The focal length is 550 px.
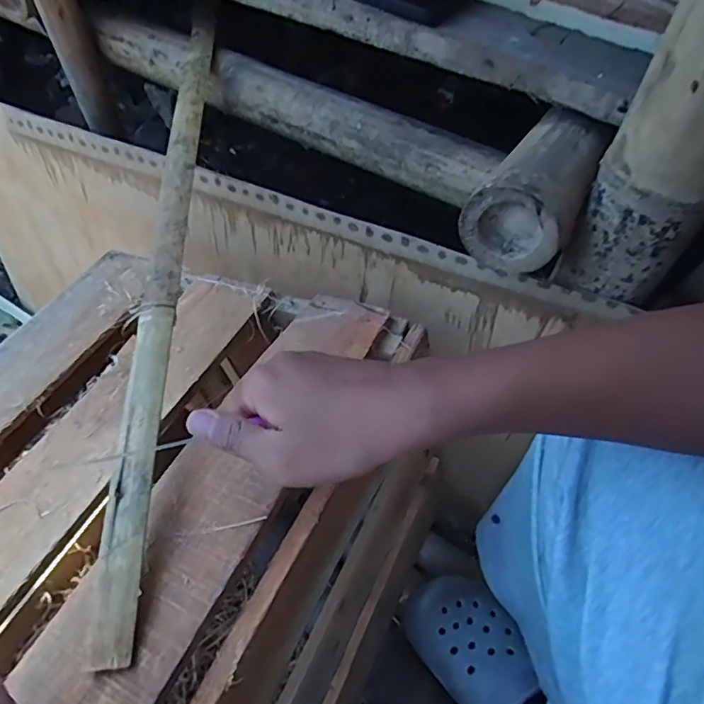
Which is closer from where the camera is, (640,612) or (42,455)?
(640,612)

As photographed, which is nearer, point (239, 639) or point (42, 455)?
point (239, 639)

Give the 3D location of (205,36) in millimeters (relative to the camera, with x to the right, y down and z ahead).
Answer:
(-176, -380, 657)

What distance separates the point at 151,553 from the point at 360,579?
22.1 centimetres

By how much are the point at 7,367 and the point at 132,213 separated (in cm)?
28.0

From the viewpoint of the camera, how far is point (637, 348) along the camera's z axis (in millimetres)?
287

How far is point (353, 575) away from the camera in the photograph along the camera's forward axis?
1.581 feet

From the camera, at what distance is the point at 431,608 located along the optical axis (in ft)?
2.013

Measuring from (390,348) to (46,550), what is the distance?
290 mm

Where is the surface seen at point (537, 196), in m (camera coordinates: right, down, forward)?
(0.131, -0.110, 0.385)

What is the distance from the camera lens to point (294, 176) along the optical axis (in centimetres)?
118.3

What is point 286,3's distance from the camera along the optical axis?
520mm

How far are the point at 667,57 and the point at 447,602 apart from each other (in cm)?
55.0

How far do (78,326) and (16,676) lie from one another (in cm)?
30.3

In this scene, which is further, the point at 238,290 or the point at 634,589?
the point at 238,290

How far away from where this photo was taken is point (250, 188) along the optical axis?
575 mm

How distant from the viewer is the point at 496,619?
616mm

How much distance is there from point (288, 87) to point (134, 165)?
0.201m

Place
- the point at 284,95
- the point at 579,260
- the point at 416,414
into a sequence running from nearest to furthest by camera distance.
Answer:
the point at 416,414 < the point at 579,260 < the point at 284,95

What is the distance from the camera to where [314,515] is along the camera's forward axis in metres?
0.371

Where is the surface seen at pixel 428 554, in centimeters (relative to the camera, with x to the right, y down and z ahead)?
(9.8, 26.2, 70.6)

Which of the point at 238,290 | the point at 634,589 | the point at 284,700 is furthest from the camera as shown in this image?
the point at 238,290

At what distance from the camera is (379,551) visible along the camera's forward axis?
549 millimetres
